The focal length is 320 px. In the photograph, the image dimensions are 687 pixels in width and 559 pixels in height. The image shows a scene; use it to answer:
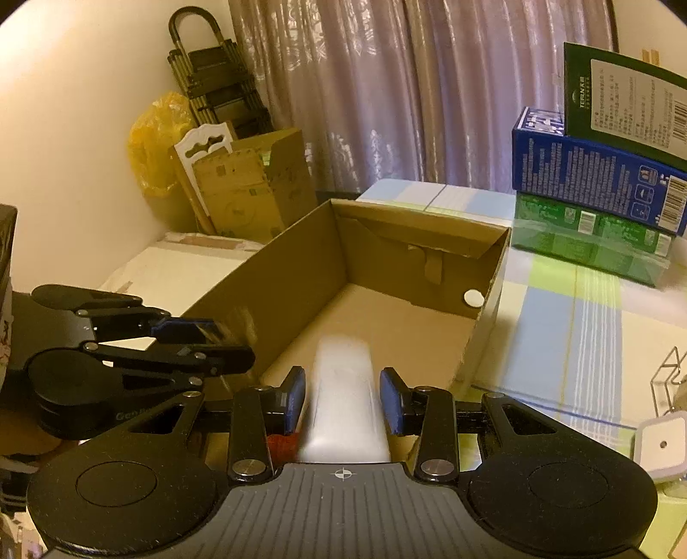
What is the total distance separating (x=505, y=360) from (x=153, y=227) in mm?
1668

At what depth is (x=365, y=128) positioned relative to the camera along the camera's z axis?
4.819 feet

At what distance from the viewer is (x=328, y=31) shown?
1.156 metres

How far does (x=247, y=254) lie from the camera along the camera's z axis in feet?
3.749

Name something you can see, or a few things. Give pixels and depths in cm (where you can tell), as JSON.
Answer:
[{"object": "white remote", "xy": [344, 400], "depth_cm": 12.3}, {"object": "checked tablecloth", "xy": [571, 327], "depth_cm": 31.4}, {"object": "wire stand", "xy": [670, 370]}, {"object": "white adapter", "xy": [661, 443]}]

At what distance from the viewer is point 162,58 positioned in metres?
1.123

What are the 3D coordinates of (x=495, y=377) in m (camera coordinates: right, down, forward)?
(0.158, 0.082, 0.296)

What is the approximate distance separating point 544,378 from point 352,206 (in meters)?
0.282

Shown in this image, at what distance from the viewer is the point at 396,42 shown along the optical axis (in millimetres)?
1074

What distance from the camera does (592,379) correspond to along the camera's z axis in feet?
0.845

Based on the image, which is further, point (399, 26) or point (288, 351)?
point (399, 26)

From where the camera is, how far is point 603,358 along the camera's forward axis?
27.0 centimetres

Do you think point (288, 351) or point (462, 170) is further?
point (462, 170)

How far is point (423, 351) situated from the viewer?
33.9 centimetres

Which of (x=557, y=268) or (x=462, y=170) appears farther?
(x=462, y=170)

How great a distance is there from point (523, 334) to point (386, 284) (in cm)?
18.0

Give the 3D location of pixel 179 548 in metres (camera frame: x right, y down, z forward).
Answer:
(-0.025, 0.038, 0.033)

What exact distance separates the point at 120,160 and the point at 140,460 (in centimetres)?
165.6
